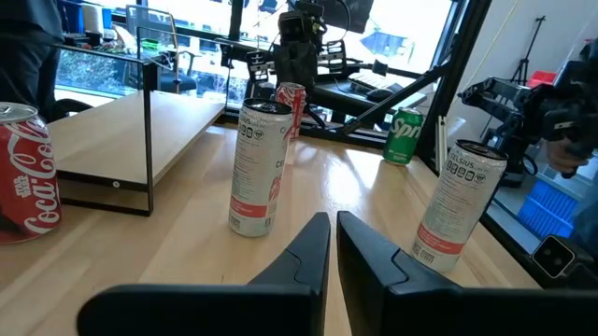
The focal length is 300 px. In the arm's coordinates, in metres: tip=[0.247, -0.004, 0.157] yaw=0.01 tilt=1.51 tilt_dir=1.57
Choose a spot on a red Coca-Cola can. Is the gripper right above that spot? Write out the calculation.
Red Coca-Cola can: pixel (27, 177)
Going straight down, the gripper lands: below the picture
Offset right in the picture ~ -0.243 m
Offset up in the picture ~ 0.148 m
Picture right, in the arm's axes = (cos(yaw), sin(yaw)) = (cos(0.01), sin(0.01)) = (1.000, 0.010)
Picture up, in the arm's axes = (-sin(yaw), cos(yaw)) = (-0.010, 1.000)
Move = offset right * picture right + offset up * picture up = -0.243 * (1.000, 0.010) + 0.148 * (-0.010, 1.000) = (-0.244, 0.146) m
Target = tip + move = (0.247, -0.004) + (-0.244, 0.146) = (0.003, 0.142) m
Length of the move = sqrt((-0.244)**2 + 0.146**2) = 0.284 m
Lined up (within 0.02 m)? 0.284 >= 0.02, so no
